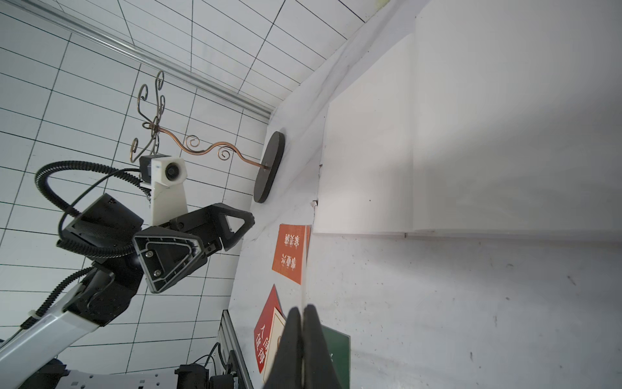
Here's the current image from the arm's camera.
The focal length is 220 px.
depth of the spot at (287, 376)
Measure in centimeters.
6.0
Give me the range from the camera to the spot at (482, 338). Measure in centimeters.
16.0
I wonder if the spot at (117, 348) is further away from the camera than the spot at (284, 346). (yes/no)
yes
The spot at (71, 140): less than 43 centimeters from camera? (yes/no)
no
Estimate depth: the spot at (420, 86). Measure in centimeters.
24.3
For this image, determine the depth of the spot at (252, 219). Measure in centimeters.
28.5
